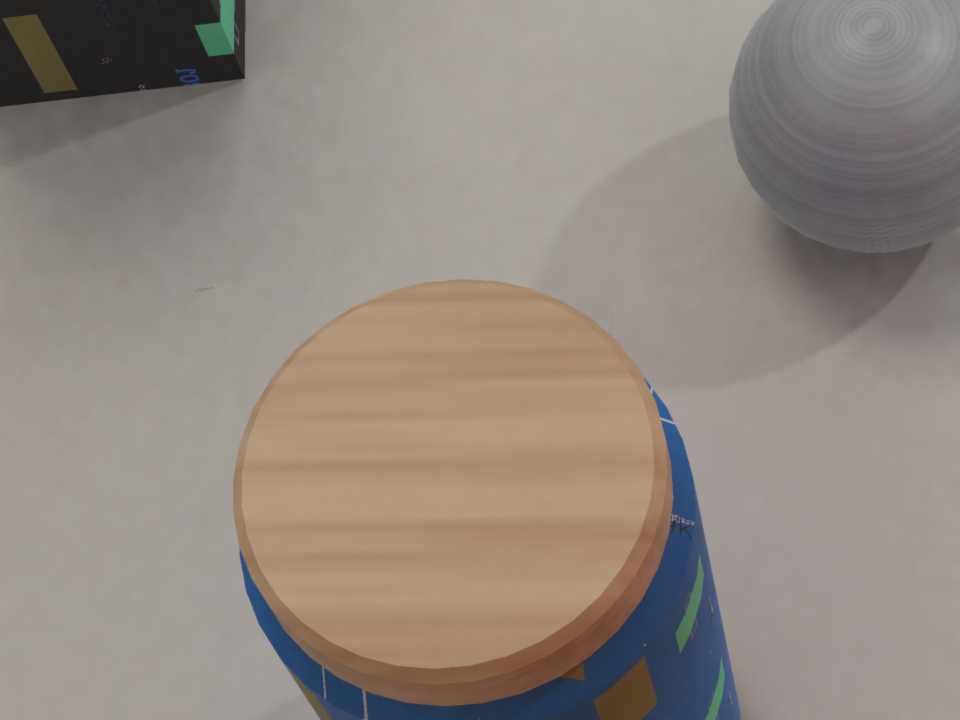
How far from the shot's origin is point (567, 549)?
426 millimetres

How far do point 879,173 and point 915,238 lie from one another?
0.024 metres

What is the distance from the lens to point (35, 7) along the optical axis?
2.067ft

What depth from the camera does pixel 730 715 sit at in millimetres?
531

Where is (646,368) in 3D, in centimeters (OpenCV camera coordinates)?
(3.9, 0.2, 61.0)

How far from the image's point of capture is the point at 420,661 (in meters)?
0.422

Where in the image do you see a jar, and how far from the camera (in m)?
(477, 519), 0.431 m

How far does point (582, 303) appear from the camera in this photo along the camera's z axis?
0.620m

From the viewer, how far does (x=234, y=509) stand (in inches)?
17.35

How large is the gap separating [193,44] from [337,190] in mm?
51

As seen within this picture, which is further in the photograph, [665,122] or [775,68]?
[665,122]

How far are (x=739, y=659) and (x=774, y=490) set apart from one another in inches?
1.62

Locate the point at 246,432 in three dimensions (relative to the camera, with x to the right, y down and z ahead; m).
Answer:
(-0.040, 0.012, 0.446)

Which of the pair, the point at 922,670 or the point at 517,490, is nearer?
the point at 517,490

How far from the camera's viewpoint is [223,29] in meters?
0.641

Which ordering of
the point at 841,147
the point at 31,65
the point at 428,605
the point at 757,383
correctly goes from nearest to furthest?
the point at 428,605, the point at 841,147, the point at 757,383, the point at 31,65

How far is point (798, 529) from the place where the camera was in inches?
23.09

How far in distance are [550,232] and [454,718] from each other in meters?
0.216
